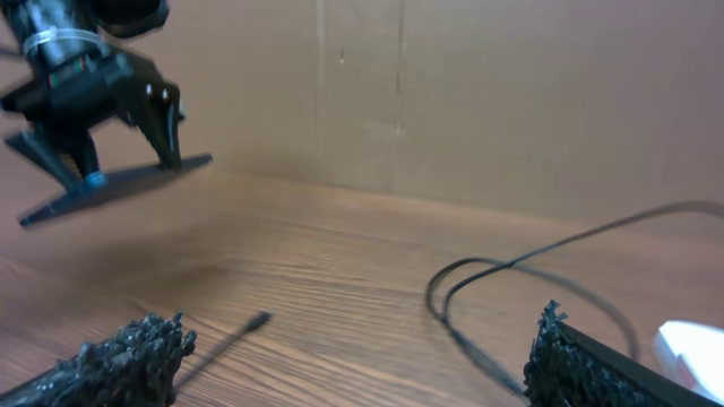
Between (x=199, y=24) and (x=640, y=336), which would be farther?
(x=199, y=24)

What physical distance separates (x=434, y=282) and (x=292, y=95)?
430 mm

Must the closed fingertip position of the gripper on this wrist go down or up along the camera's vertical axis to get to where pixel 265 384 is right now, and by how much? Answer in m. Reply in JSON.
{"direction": "down", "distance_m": 0.115}

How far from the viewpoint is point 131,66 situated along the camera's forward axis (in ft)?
0.897

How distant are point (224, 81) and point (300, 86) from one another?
0.538ft

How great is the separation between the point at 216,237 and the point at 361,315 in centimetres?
25.6

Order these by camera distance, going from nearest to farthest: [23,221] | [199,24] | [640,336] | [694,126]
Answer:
[23,221], [640,336], [694,126], [199,24]

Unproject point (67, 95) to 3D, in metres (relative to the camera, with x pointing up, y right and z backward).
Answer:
(0.080, -0.220, -0.275)

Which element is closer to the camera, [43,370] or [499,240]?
[43,370]

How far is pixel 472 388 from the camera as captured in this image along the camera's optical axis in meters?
0.297

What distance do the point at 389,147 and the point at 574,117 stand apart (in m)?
0.283

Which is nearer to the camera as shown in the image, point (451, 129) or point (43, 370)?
point (43, 370)

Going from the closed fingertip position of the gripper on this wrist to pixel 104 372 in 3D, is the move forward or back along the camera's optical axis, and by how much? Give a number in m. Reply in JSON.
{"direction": "back", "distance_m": 0.027}

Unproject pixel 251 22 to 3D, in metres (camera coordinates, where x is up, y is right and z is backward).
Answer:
(0.319, -0.189, -0.647)

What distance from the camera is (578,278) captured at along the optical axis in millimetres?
434

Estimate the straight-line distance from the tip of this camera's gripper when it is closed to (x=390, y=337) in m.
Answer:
0.271

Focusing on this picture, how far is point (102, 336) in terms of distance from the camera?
0.346 m

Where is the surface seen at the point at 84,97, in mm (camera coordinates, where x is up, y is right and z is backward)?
(81, -213, -283)

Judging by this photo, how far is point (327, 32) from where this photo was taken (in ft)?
1.996

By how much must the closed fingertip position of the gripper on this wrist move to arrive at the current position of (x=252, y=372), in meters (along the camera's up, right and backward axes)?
(-0.110, -0.090, -0.216)

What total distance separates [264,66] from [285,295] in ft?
1.475

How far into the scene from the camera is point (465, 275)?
437 mm

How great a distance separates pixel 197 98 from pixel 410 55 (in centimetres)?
44.1

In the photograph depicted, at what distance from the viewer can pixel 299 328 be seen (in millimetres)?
358

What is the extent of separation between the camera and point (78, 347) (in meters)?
0.333

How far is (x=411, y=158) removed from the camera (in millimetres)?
634

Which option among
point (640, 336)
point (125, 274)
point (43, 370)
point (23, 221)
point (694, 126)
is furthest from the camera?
point (694, 126)
